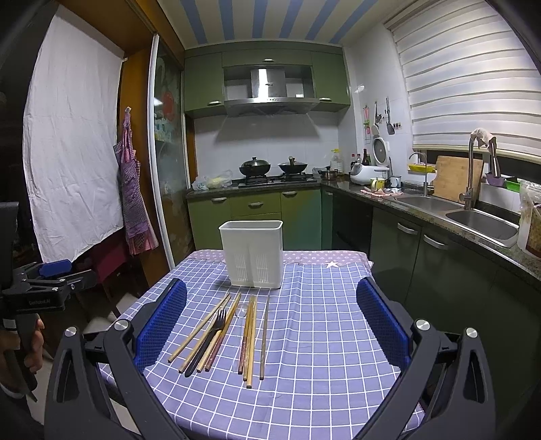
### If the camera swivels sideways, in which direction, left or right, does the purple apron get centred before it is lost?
left

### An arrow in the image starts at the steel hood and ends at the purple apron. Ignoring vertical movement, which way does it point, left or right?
left

